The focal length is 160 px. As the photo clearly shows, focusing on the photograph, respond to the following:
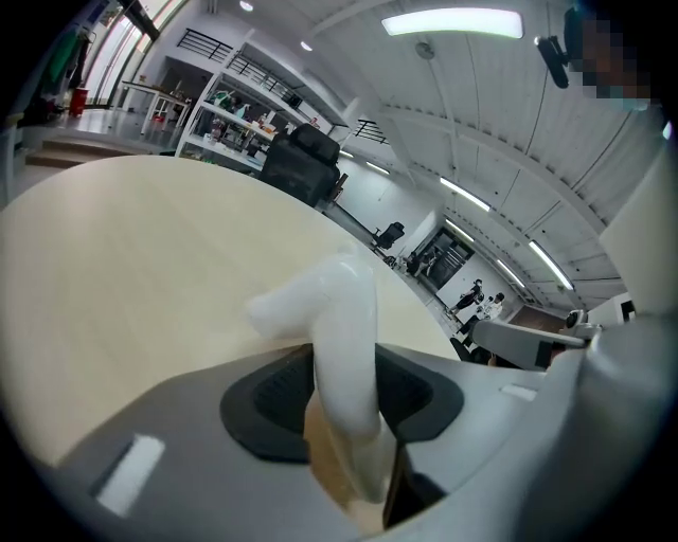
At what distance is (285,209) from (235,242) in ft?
1.010

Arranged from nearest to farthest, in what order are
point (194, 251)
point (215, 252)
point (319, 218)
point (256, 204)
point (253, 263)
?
point (194, 251), point (215, 252), point (253, 263), point (256, 204), point (319, 218)

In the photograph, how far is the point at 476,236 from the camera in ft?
14.060

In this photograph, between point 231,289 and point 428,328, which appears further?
point 428,328

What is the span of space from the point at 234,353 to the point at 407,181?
5.743 m

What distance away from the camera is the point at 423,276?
18.970 feet

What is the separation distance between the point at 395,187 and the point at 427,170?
1.230m

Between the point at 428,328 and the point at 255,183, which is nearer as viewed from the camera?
the point at 428,328

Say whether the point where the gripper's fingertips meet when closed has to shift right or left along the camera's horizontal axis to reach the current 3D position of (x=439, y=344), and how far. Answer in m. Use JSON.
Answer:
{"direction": "right", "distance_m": 0.284}

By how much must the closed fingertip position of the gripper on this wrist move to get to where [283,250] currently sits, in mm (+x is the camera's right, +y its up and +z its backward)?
(-118, 91, -202)

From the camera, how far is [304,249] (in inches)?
14.71

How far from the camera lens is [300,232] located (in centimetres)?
43.5

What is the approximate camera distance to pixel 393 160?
14.051ft

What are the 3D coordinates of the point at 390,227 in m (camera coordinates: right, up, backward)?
(1.454, 1.157, -4.213)

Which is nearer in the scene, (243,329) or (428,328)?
(243,329)

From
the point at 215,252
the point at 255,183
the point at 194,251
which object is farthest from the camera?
the point at 255,183

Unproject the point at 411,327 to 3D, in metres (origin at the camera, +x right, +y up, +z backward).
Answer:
(0.191, -0.153, -0.377)

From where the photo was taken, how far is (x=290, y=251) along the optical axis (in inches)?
12.82

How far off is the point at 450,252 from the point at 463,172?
3356mm

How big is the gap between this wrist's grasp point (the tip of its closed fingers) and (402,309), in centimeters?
37.4

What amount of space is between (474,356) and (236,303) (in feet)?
8.035

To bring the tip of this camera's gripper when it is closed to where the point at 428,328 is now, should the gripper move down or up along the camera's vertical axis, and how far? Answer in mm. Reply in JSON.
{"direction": "down", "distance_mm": 130}

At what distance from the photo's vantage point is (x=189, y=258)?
15.3 cm

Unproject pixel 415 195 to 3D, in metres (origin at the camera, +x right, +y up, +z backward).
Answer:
(2.453, 2.317, -4.465)

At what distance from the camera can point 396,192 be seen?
4742mm

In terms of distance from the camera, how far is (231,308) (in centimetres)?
15.3

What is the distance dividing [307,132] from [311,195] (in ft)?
1.396
